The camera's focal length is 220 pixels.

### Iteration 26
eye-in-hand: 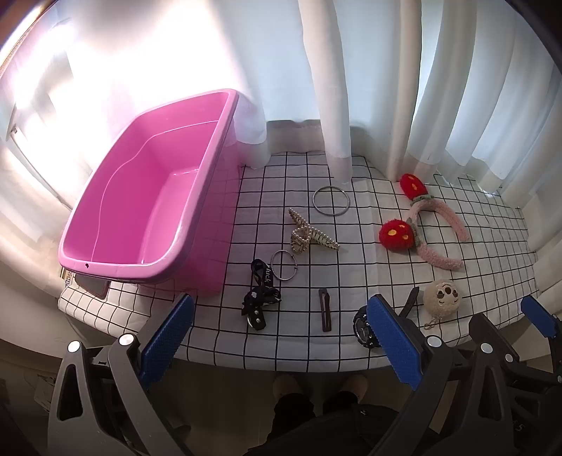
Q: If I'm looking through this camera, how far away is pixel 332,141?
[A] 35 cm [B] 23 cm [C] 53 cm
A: A
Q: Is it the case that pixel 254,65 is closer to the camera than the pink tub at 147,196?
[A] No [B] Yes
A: B
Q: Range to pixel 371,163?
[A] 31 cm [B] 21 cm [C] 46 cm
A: C

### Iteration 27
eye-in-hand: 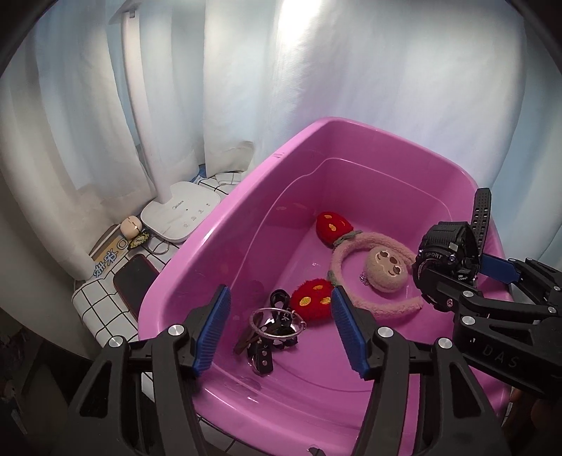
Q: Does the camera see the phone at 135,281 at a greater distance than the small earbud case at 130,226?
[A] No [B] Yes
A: A
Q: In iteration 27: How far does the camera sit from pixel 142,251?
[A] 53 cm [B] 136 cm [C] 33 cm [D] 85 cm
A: C

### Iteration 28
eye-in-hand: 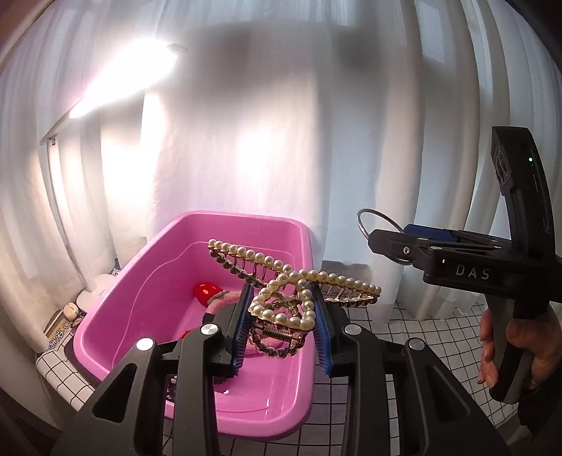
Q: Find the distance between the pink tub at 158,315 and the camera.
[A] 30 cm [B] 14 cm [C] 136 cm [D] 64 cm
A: A
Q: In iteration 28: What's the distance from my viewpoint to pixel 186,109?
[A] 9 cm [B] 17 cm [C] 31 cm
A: C
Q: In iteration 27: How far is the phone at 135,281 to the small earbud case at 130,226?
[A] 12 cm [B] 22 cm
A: A
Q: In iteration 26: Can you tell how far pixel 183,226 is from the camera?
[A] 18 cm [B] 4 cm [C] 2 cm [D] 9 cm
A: A
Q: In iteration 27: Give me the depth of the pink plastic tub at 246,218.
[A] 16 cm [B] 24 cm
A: A
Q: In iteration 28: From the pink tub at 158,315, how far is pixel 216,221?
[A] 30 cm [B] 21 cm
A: B
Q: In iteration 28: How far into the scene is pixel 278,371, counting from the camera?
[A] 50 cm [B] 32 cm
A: B
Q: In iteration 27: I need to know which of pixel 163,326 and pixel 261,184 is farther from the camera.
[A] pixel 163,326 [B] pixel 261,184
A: B
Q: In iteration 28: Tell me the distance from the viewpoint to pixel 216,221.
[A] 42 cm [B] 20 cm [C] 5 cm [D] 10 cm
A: A
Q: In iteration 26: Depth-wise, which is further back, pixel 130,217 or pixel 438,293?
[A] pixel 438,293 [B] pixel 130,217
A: B
